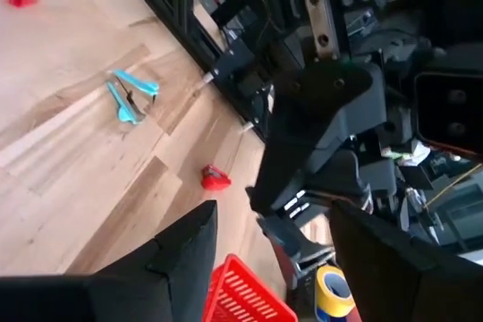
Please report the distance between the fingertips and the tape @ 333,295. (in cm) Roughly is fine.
32 cm, roughly.
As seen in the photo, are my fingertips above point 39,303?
Yes.
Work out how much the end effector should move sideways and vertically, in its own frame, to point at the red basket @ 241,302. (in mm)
It's 20 mm left and 179 mm down in the gripper's frame.
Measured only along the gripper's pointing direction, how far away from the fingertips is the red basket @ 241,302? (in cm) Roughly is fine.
Around 12 cm to go.
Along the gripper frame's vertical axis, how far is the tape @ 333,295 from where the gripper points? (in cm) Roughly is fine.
The gripper's vertical error to the tape @ 333,295, expressed in its own frame, is 23 cm down.
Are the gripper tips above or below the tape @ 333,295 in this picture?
The gripper tips appear above the tape @ 333,295 in the picture.
